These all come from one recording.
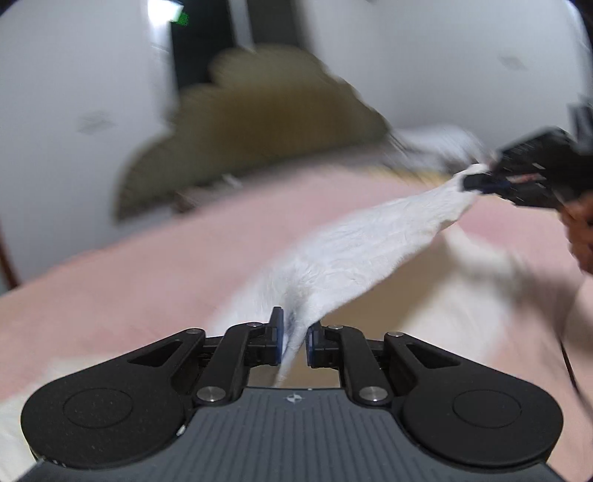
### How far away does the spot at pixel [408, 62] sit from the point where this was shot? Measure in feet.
5.3

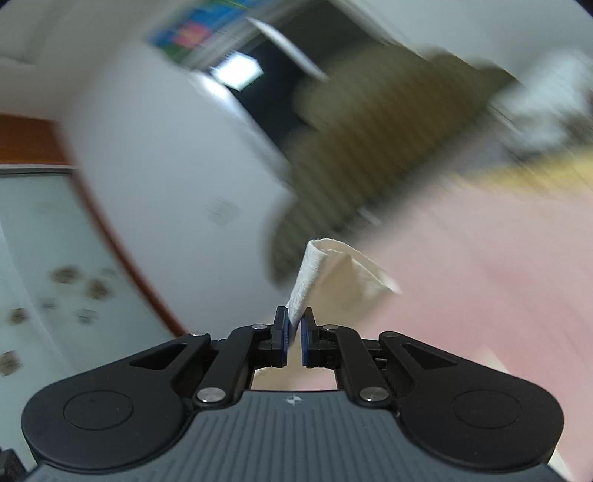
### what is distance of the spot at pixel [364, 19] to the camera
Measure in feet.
4.0

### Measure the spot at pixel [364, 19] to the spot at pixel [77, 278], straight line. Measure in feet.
7.5

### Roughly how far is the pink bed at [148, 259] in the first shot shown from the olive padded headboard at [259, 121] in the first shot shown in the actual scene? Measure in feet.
4.1

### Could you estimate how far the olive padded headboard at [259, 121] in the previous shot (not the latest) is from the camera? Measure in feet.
4.9

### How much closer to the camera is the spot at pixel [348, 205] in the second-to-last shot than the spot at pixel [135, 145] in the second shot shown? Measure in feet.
3.0

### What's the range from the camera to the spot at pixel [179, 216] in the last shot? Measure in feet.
5.3

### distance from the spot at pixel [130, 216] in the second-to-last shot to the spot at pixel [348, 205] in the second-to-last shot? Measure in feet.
3.9

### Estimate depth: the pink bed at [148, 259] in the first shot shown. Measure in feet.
1.7

